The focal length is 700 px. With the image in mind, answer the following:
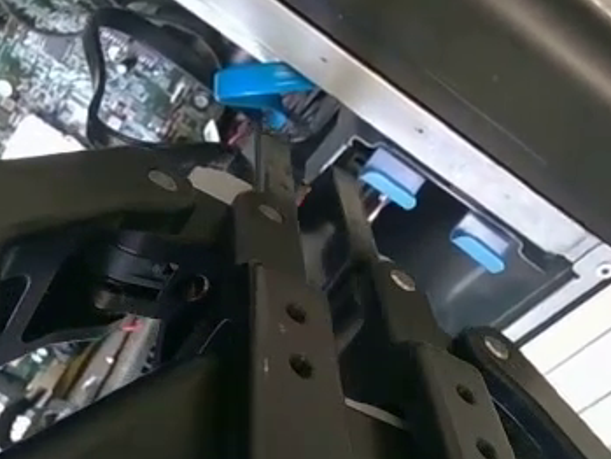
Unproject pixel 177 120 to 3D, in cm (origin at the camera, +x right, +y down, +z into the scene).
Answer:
(-6.4, -5.5, 34.3)

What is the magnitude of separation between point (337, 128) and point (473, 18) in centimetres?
5.1

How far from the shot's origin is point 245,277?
0.102 meters

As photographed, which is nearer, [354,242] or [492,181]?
[354,242]

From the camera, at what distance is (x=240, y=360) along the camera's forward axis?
8.7cm

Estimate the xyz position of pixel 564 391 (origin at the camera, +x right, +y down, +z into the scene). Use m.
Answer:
(0.157, 0.098, 0.432)

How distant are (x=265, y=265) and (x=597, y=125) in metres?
0.093

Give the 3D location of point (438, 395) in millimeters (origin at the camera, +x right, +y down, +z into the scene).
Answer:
(18, 22, 96)

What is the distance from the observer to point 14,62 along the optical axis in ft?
1.108

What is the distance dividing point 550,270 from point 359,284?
8.4cm

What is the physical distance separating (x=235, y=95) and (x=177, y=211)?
6.8 cm

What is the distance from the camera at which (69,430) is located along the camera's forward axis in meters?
0.071

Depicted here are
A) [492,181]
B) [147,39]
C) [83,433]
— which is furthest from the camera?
[147,39]

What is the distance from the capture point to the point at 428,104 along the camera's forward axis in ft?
0.528

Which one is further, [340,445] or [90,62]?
[90,62]

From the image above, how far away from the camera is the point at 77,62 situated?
0.332 metres

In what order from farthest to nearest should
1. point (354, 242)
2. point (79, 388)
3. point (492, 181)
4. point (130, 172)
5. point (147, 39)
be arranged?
point (79, 388)
point (147, 39)
point (492, 181)
point (354, 242)
point (130, 172)

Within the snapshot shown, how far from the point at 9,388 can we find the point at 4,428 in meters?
0.026

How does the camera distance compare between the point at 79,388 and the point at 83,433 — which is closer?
the point at 83,433

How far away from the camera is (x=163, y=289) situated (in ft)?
0.382

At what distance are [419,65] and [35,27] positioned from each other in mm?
238

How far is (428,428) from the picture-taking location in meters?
0.092

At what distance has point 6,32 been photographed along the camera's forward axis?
329 mm
